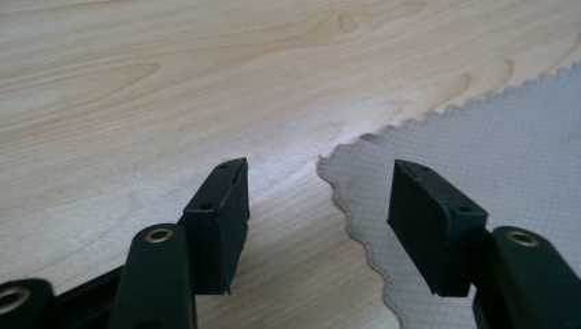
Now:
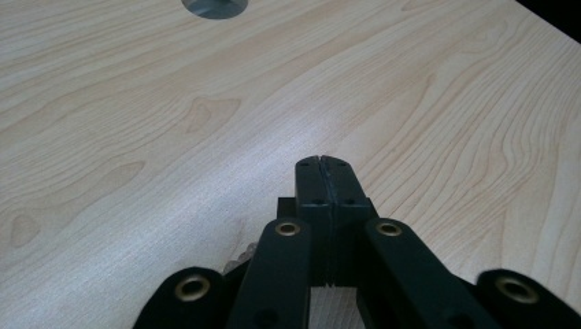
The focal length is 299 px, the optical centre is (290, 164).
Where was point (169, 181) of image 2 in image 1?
[447, 20]
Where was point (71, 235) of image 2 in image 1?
[380, 35]
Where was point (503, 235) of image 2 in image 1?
out of view
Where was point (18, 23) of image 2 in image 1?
out of view
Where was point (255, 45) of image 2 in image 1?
out of view
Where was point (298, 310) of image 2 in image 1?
on the gripper
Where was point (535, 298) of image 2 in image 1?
on the gripper
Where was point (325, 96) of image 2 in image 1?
out of view
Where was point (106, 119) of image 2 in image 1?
out of view
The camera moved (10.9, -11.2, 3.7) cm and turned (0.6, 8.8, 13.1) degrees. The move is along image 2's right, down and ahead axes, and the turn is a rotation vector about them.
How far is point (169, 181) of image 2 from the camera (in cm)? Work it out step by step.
In image 1: (447, 20)
Lens distortion: small
With the camera's turn undone = (447, 20) rotated by (-0.6, -8.8, -13.1) degrees = (359, 7)
Shift in x = 359 - 169 = 190 px
Pixels from centre = 359 - 290 = 69 px
Depth = (focal length * move right - pixels from centre * move ahead) / shift = (299 * 10.9 - 69 * 3.7) / 190 = (3259.1 - 255.3) / 190 = 3003.8 / 190 = 15.8 cm
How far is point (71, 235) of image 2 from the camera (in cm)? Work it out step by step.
In image 1: (380, 35)
Lens distortion: small
With the camera's turn undone = (380, 35) rotated by (-0.6, -8.8, -13.1) degrees = (302, 31)
Shift in x = 302 - 71 = 231 px
Pixels from centre = 302 - 290 = 12 px
Depth = (focal length * move right - pixels from centre * move ahead) / shift = (299 * 10.9 - 12 * 3.7) / 231 = (3259.1 - 44.4) / 231 = 3214.7 / 231 = 13.9 cm
